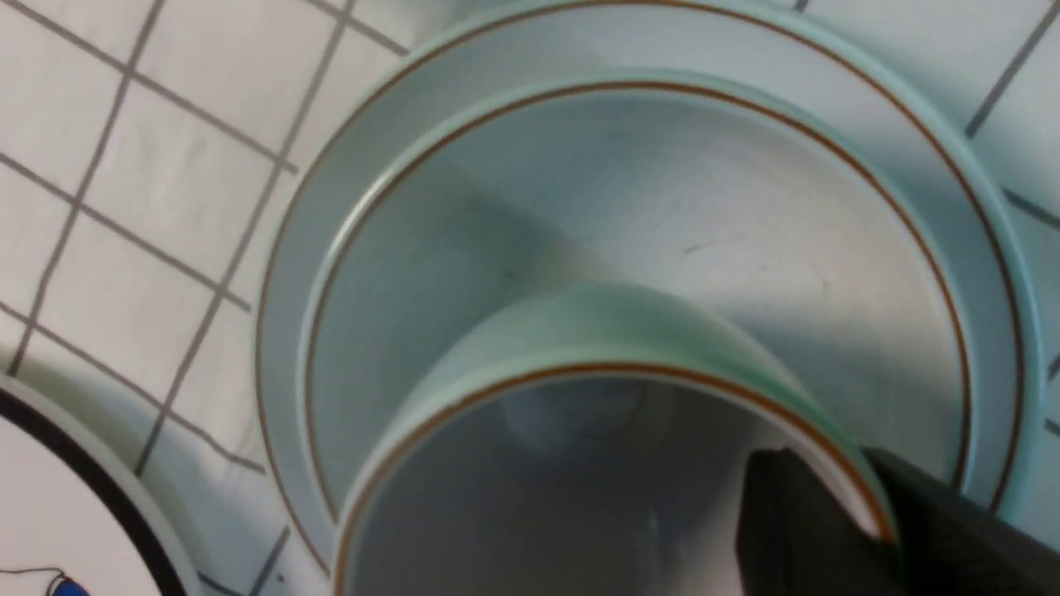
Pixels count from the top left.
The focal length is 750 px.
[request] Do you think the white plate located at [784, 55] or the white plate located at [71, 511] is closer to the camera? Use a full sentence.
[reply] Between the white plate located at [784, 55] and the white plate located at [71, 511], the lens is nearest to the white plate located at [784, 55].
